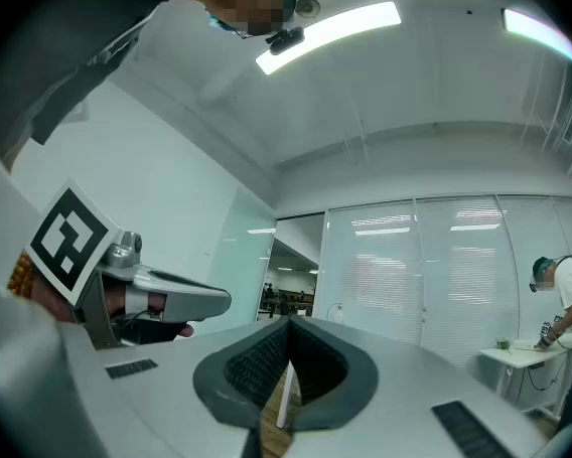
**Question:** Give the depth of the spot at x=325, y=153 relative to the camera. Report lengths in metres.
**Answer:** 2.47

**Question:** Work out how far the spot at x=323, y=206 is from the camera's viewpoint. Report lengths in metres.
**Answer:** 2.10

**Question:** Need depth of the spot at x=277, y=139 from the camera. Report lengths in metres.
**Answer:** 2.36

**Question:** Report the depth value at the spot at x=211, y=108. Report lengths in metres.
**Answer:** 1.79

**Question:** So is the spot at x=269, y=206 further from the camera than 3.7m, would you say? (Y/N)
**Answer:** N

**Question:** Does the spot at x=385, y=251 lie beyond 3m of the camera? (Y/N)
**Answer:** N

